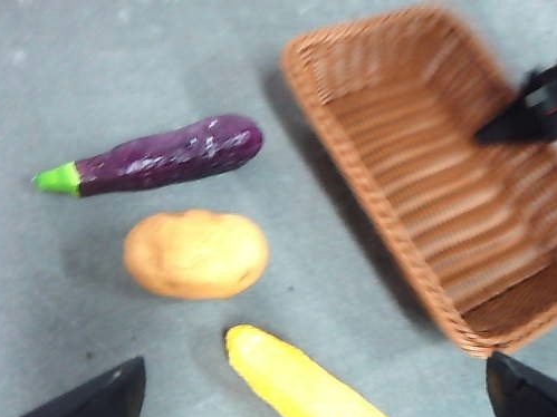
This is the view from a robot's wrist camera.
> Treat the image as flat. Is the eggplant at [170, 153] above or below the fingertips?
above
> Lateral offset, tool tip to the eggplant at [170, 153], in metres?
0.11 metres to the left
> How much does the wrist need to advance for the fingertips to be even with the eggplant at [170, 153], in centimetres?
27 centimetres
